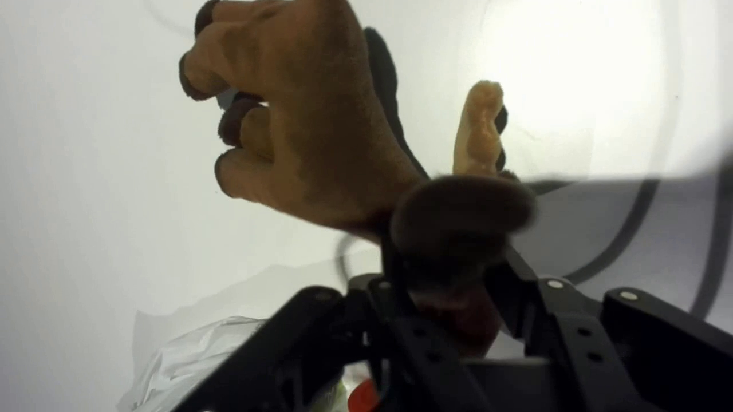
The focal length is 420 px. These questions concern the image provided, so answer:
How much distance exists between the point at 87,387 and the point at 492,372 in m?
0.431

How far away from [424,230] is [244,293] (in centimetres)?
19.0

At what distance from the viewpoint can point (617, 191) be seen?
19.8cm

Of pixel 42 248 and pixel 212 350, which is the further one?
pixel 42 248

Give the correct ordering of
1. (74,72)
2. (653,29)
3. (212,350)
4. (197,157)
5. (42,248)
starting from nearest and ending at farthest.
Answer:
(653,29) < (212,350) < (197,157) < (74,72) < (42,248)

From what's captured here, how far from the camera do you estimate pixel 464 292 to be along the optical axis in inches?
6.05

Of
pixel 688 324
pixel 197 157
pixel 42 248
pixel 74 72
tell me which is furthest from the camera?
pixel 42 248

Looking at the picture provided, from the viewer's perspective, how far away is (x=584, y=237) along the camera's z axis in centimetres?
20.7

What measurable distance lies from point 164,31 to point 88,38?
0.249 feet

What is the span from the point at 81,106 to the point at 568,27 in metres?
0.341

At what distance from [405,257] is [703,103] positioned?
0.486 feet

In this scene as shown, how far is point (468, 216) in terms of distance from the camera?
0.139m

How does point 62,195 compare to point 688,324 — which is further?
point 62,195

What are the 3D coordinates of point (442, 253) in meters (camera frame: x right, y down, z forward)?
(0.026, 0.016, 0.146)

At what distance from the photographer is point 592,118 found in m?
0.197

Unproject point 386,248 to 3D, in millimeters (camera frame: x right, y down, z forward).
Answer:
(7, 15, 156)

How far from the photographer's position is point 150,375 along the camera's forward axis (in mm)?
276

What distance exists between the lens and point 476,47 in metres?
0.211

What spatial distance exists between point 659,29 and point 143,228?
34.1cm

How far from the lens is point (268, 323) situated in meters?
0.107

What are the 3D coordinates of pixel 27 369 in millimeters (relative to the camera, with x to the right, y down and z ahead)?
(-342, 162, 422)

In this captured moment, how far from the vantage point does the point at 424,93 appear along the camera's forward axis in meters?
0.224

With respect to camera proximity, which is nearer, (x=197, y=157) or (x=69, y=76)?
(x=197, y=157)
